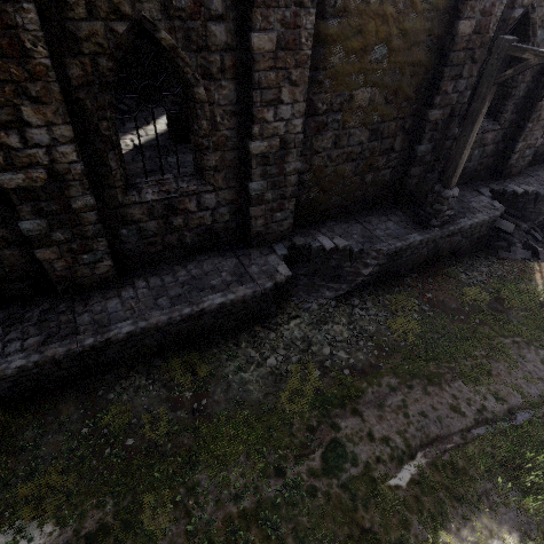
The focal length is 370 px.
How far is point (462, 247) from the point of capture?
38.7ft

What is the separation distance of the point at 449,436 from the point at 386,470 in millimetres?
1641

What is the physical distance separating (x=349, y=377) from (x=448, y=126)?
7.61m

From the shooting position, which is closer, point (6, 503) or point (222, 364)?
point (6, 503)

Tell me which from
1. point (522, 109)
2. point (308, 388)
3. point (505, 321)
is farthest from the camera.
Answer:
point (522, 109)

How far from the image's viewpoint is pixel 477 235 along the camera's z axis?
11782mm

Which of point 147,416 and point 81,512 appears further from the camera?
point 147,416

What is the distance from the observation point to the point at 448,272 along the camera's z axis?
11296 mm

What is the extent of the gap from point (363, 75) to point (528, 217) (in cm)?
894

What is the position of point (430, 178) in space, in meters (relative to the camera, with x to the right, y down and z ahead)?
(4.93, -2.95, 11.64)

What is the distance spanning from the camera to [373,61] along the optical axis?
8.49m

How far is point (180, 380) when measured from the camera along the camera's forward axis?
775 cm

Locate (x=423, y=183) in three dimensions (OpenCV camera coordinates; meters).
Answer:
(4.73, -2.77, 11.65)

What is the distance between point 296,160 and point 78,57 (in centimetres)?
480

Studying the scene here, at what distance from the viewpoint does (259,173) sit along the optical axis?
8452 mm

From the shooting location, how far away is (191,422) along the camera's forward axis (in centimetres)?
714

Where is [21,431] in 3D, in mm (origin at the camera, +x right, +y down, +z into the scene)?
(-4726, 2994, 6758)

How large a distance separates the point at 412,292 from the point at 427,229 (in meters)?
1.89

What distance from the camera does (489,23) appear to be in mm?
8964

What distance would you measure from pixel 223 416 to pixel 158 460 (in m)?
1.37

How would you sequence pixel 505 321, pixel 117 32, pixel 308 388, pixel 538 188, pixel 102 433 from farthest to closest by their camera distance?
pixel 538 188, pixel 505 321, pixel 308 388, pixel 102 433, pixel 117 32

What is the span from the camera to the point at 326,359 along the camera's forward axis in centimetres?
866

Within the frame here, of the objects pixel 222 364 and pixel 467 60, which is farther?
pixel 467 60
